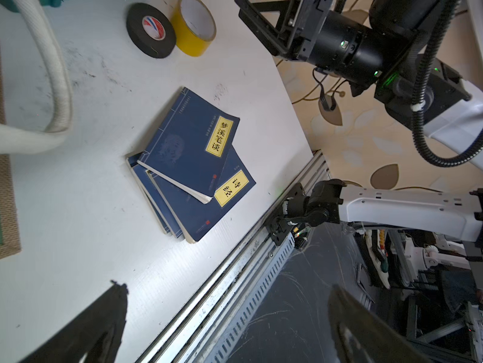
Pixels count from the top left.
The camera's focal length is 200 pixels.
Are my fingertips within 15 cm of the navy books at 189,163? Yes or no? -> No
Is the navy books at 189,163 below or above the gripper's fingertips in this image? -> Above
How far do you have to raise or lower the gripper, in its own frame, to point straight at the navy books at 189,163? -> 4.0 cm down
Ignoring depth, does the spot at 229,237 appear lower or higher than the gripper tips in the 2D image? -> Higher
